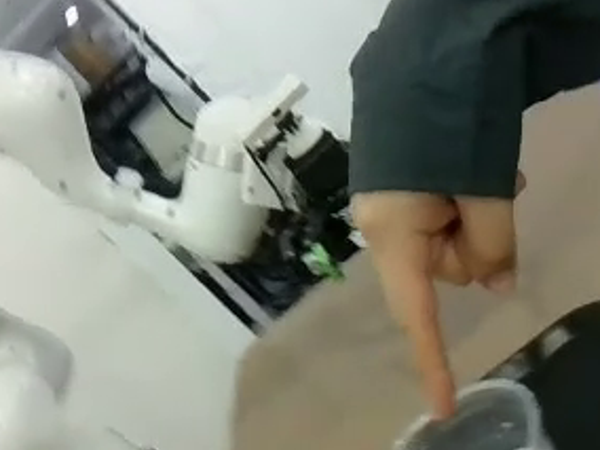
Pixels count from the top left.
estimated depth of the spot at pixel (43,159) (meters) ... 0.76
the spot at pixel (334,91) vs the spot at pixel (324,351) closest ... spot at pixel (324,351)
farther target (the spot at pixel (349,237), the spot at pixel (186,351)) ... spot at pixel (186,351)
the spot at pixel (49,201) z-depth (meters) ... 1.80
depth to the spot at pixel (186,305) (meters) ... 1.91
